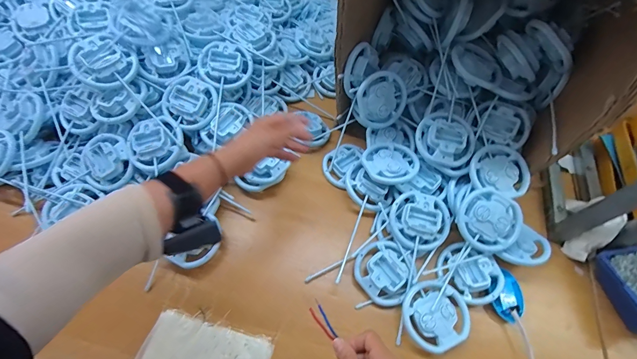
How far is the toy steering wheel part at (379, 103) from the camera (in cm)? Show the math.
Edge pixels: (381, 70), (380, 128)
Actual size: about 11.0 cm
Size in the image = sqrt((381 - 380)^2 + (128 - 70)^2) = 58 px
Focal length: about 310 px
Depth = focal length * actual size / size in the image = 310 * 11.0 / 58 = 58.8 cm
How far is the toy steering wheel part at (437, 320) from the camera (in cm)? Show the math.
Edge pixels: (436, 280), (436, 354)
Actual size: about 11.7 cm
Size in the image = 354 - 280 = 74 px
Depth = focal length * actual size / size in the image = 310 * 11.7 / 74 = 49.0 cm
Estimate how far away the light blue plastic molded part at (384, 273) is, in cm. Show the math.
Edge pixels: (384, 240), (384, 307)
Actual size: about 11.3 cm
Size in the image = 307 - 240 = 67 px
Depth = focal length * actual size / size in the image = 310 * 11.3 / 67 = 52.3 cm
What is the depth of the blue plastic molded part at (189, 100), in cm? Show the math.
Edge pixels: (161, 102), (217, 102)
Actual size: about 10.8 cm
Size in the image = 217 - 161 = 56 px
Depth = focal length * actual size / size in the image = 310 * 10.8 / 56 = 59.8 cm
